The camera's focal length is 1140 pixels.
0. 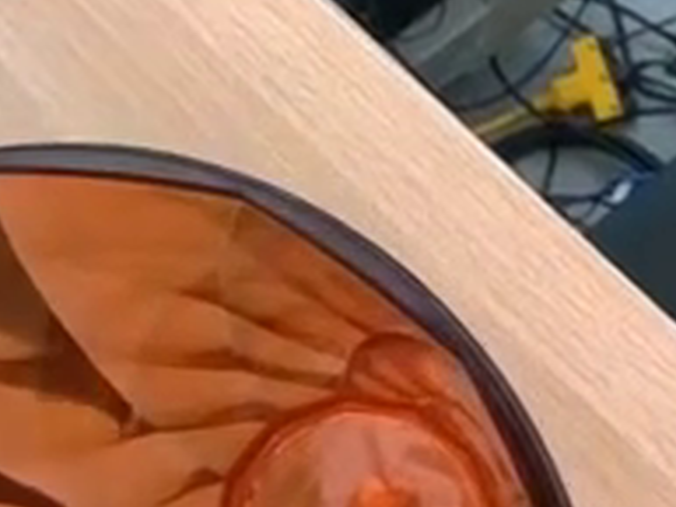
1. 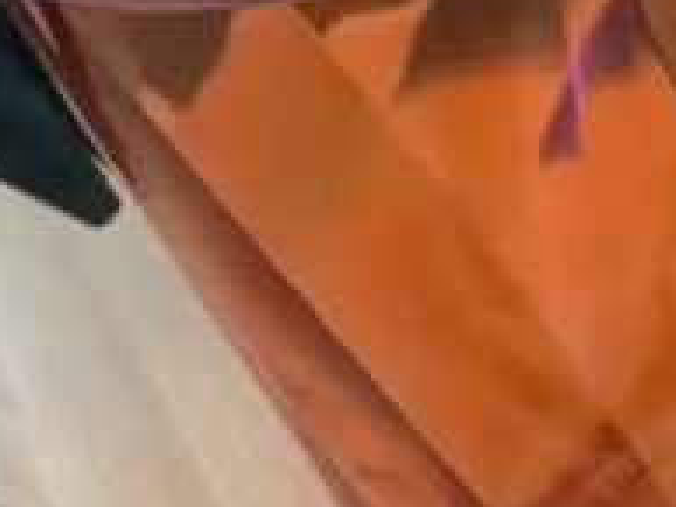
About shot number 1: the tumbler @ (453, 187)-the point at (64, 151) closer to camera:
tumbler @ (453, 187)
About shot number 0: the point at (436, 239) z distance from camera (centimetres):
28.0
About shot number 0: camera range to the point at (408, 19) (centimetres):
127.7
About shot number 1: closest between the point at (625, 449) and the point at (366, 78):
point at (366, 78)
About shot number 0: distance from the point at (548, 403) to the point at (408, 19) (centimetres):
106.0
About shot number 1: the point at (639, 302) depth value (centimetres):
11.4
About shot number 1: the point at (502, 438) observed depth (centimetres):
12.4
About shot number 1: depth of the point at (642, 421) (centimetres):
12.5
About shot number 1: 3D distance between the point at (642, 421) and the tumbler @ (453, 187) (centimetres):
4.2
